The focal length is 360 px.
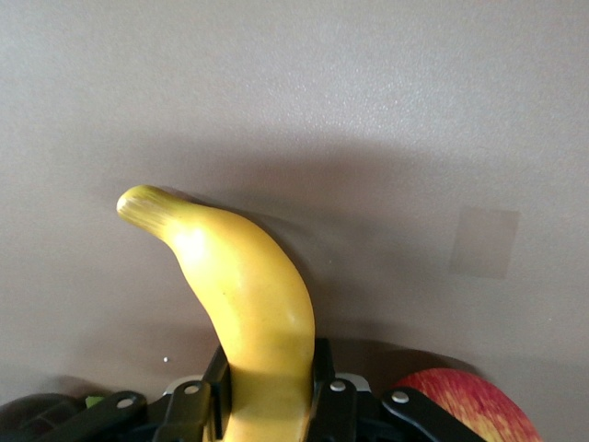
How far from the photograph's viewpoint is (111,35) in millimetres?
141

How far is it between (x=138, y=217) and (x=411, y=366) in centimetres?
13.5

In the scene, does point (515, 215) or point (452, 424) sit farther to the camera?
point (515, 215)

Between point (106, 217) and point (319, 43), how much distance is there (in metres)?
0.118

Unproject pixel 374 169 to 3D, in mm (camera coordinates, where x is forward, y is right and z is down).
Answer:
(144, 31, -22)

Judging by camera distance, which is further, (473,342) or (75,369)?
(75,369)

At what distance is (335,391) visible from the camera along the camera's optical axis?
11.4 cm

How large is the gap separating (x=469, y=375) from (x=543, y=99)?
0.366ft

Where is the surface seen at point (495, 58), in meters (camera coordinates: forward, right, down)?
(0.130, 0.073, -0.061)

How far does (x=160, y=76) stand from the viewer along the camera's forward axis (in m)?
0.143

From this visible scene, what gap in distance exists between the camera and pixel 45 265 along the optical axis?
0.551ft

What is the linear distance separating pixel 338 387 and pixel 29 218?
0.509ft

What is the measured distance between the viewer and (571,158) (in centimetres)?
13.6

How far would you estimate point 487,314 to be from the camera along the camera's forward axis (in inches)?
6.05

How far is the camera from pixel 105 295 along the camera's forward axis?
169 mm

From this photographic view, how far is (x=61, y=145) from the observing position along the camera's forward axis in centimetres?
15.3

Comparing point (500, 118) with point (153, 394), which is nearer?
point (500, 118)

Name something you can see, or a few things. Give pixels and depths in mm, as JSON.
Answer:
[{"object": "apple", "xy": [473, 408], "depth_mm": 126}, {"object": "banana", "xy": [241, 285], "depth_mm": 127}]
